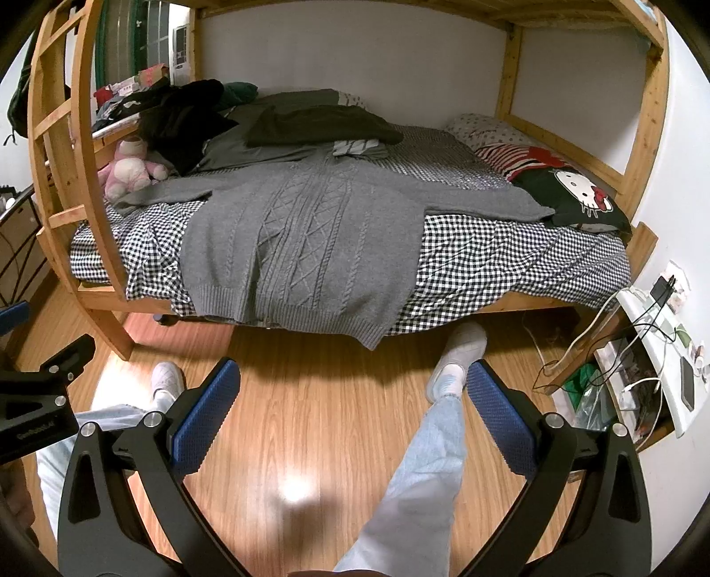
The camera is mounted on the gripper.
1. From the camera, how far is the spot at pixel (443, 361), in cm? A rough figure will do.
75 centimeters from the camera.
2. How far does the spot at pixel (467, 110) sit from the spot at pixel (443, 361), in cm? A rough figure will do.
~148 centimeters
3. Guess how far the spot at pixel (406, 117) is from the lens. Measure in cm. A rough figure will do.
Roughly 138 centimeters.
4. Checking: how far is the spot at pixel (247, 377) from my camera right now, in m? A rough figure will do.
I'd estimate 0.80 meters.
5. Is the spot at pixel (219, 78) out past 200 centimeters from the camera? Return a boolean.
False
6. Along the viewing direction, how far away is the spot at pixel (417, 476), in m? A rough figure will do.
Around 0.40 meters.
